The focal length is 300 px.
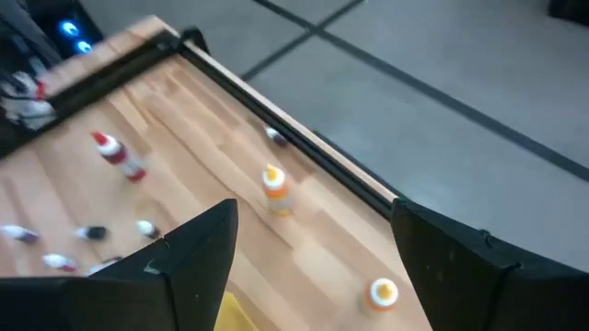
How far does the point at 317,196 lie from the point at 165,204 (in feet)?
0.82

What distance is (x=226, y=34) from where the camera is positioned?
2125 mm

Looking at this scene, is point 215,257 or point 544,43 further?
point 544,43

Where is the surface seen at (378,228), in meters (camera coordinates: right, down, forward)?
(0.126, 0.096, 0.440)

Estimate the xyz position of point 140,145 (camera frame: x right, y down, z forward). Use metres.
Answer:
(-0.286, -0.033, 0.560)

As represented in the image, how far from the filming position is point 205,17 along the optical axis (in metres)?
2.26

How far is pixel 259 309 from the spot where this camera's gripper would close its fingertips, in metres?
0.34

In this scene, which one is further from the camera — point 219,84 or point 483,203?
point 483,203

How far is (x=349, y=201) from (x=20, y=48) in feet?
5.70

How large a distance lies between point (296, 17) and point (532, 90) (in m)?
1.55

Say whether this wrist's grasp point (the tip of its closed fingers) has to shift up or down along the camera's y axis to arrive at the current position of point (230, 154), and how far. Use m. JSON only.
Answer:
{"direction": "up", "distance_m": 0.033}

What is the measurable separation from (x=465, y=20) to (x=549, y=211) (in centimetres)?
137.2

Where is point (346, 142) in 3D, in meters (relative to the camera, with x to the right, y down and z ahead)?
(0.277, -0.110, 1.557)

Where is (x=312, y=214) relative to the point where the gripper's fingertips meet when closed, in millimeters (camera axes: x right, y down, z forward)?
(19, 60, 351)

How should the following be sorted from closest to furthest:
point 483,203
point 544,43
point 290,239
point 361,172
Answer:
point 290,239
point 361,172
point 483,203
point 544,43

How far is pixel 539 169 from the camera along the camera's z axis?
4.563ft

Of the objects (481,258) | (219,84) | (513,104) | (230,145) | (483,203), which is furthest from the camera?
(513,104)

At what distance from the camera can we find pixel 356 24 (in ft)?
6.77

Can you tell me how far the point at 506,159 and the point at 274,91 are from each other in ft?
4.14

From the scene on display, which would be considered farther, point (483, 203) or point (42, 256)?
point (483, 203)

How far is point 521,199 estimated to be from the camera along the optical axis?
4.346 ft

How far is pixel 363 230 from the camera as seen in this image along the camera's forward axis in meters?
0.44

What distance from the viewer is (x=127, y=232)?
47.0 centimetres

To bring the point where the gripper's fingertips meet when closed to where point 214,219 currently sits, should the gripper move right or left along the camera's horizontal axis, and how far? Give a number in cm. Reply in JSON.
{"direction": "left", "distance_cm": 3.3}

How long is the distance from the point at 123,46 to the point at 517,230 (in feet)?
5.13

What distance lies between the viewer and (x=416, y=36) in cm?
195.1

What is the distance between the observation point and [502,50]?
1824 millimetres
